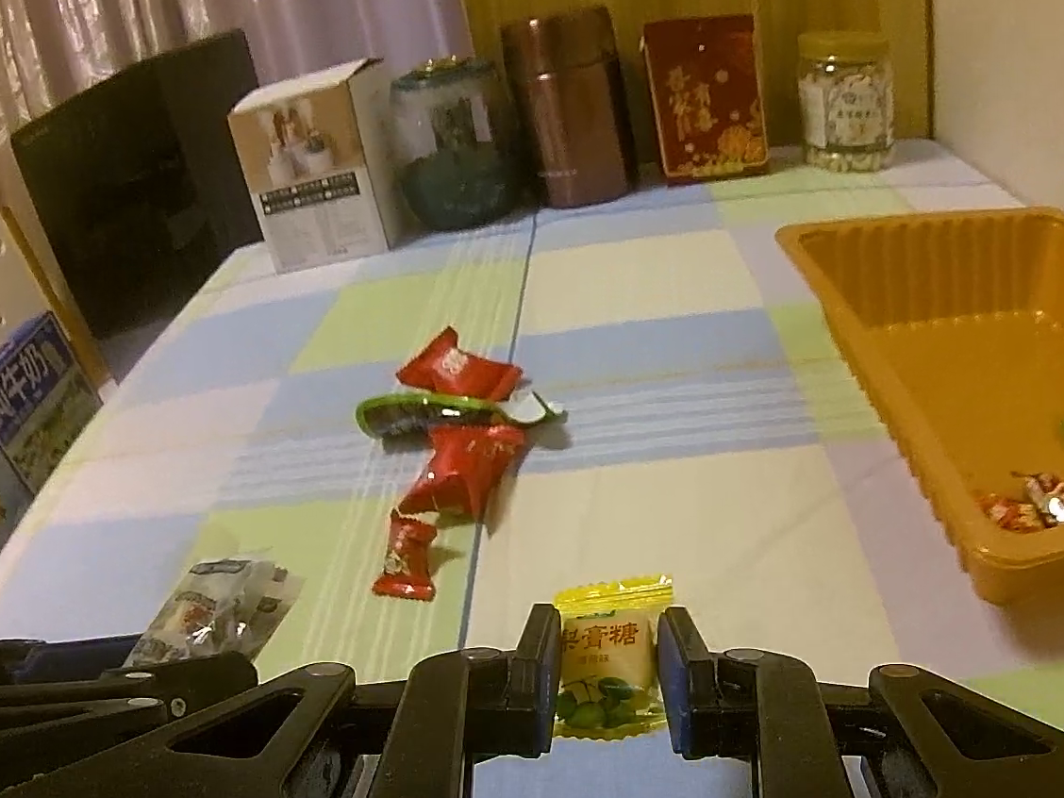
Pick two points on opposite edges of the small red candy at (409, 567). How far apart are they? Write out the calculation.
True span ≈ 3.7 cm
Opposite edges: (401, 597), (422, 520)
Span in the image = √((422 − 401)² + (597 − 520)²) = 80 px
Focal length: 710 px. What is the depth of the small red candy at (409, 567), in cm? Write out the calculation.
Depth = focal length × true span ÷ span in the image = 710 × 3.7 ÷ 80 = 32.8 cm
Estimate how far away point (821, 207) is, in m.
0.580
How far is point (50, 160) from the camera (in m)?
0.713
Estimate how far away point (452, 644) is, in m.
0.286
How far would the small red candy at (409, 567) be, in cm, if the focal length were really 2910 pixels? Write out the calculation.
Depth = focal length × true span ÷ span in the image = 2910 × 3.7 ÷ 80 = 134.6 cm
